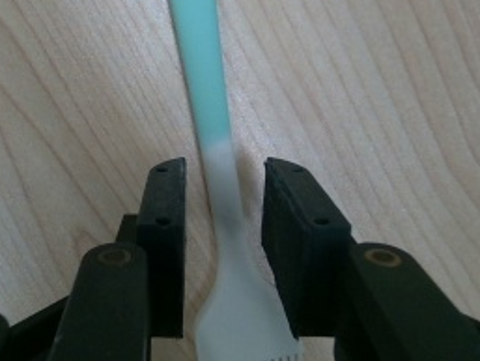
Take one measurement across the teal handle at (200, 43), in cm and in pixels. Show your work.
Physical size: about 1.2 cm
Endpoints: (179, 46), (220, 41)
Size in the image = sqrt((220 - 179)^2 + (46 - 41)^2) = 41 px
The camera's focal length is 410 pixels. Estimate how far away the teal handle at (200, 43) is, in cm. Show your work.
Depth = focal length * physical size / size in the image = 410 * 1.2 / 41 = 12.0 cm
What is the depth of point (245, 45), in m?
0.118
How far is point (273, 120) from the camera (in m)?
0.121
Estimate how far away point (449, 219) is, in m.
0.129
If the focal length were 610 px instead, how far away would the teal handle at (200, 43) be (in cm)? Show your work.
Depth = focal length * physical size / size in the image = 610 * 1.2 / 41 = 17.9 cm
